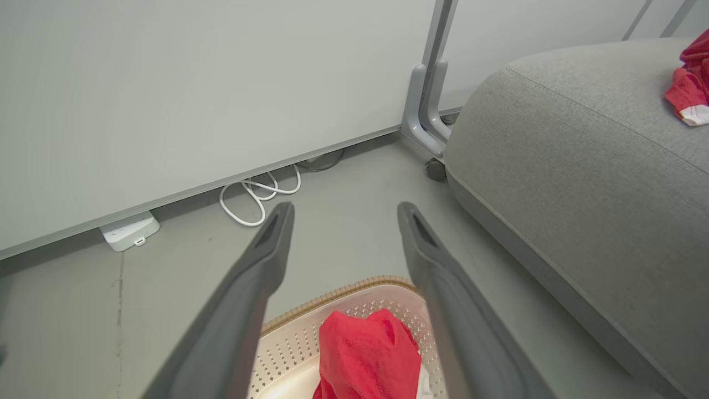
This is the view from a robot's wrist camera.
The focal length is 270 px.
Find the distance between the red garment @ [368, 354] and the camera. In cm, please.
It's roughly 28.9 cm from the lens.

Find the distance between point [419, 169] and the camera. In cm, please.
It's roughly 76.0 cm from the lens.

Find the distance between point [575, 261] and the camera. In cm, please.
It's roughly 38.4 cm from the lens.

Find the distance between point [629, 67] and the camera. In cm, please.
It's roughly 38.1 cm from the lens.

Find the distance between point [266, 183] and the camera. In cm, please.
It's roughly 68.9 cm from the lens.

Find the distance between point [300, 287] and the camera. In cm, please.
It's roughly 50.6 cm from the lens.

